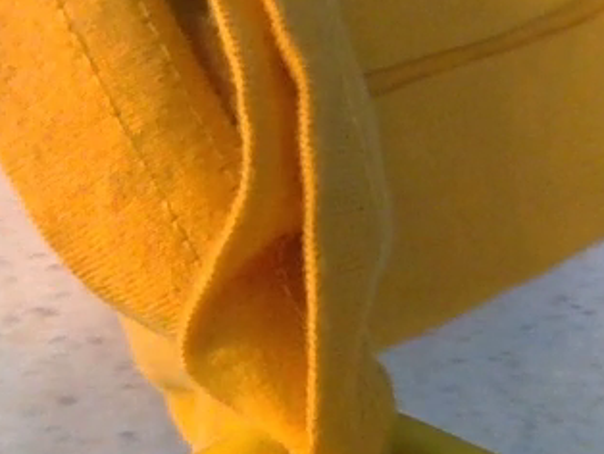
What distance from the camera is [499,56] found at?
0.890 ft

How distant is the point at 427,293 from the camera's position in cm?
26.3

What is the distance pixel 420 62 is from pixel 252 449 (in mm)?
199

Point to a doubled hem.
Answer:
(347, 395)

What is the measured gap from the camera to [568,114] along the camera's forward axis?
28.6 centimetres

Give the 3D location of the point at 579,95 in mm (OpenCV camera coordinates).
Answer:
(109, -52, 288)

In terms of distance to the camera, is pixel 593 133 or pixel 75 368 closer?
pixel 75 368

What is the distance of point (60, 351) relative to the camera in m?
0.218

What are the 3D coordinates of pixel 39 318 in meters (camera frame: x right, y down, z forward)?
(-0.073, 0.025, 0.215)

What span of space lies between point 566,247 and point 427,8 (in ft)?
0.352

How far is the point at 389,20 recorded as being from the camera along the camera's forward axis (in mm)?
252

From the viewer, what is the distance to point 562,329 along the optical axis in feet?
0.971

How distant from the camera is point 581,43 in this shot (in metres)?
0.288

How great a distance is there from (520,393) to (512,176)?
3.27 inches

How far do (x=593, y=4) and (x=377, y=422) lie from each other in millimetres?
264

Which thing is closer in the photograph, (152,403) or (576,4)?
(152,403)

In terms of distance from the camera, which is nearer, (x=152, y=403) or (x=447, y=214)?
(x=152, y=403)

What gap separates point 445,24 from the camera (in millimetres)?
262
